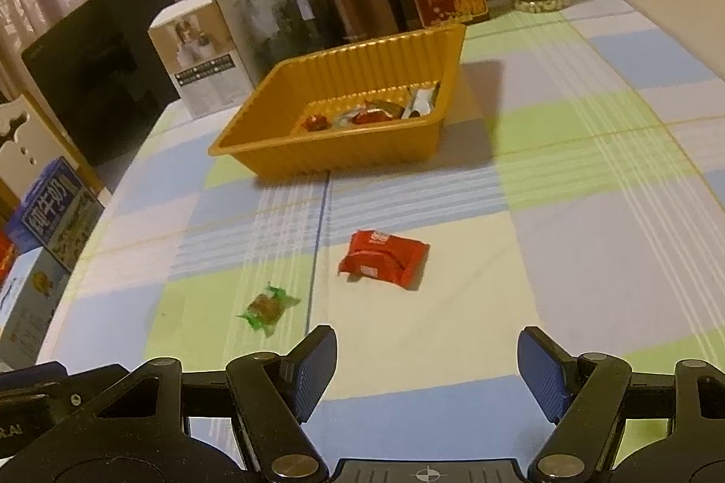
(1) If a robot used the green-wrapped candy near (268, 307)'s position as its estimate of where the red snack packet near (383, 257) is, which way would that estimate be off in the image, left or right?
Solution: Left.
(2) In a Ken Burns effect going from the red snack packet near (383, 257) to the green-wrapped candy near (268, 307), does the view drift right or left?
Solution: Left.
